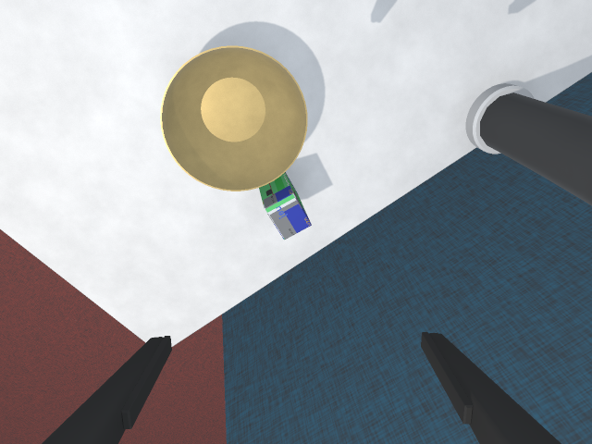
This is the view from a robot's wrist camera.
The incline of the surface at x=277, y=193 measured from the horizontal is 90°.
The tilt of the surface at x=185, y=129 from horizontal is 53°.
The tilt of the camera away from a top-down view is 30°.
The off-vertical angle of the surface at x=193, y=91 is 42°.
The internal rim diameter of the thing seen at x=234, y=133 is 5.9 inches.
